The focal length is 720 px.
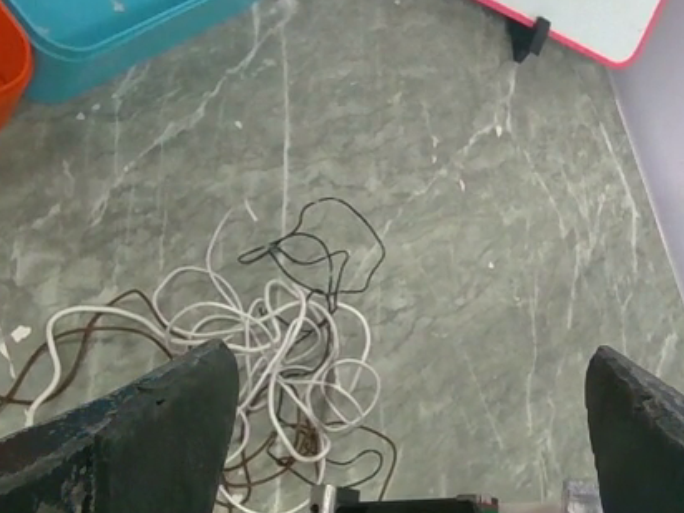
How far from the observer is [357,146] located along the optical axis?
51.3cm

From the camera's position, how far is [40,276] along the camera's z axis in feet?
1.250

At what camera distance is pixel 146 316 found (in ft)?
1.328

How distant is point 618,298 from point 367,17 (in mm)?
337

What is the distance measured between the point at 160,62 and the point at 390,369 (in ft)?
0.789

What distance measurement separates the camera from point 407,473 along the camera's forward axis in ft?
1.543

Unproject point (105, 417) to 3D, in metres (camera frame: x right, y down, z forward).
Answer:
(-0.032, 0.022, 0.103)

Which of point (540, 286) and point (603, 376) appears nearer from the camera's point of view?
point (603, 376)

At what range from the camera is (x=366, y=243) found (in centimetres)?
49.7

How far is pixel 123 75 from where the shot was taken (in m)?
0.430

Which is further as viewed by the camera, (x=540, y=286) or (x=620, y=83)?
(x=620, y=83)

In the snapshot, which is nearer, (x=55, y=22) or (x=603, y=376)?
(x=603, y=376)

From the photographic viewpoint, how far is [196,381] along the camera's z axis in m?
0.129

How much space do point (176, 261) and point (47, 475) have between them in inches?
13.54

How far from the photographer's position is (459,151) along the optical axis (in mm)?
570

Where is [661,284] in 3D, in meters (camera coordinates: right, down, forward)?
(0.322, 0.028, 0.687)

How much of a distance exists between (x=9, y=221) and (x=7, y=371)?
0.243 feet

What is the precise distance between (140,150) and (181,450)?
0.330 m

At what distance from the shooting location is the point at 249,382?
42.8cm

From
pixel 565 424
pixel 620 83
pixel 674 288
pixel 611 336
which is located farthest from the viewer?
pixel 620 83

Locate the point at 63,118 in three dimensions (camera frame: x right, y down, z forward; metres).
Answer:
(-0.147, -0.074, 0.407)

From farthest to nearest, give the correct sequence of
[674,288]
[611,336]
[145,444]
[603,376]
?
[674,288] → [611,336] → [603,376] → [145,444]

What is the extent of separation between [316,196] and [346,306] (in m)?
0.075
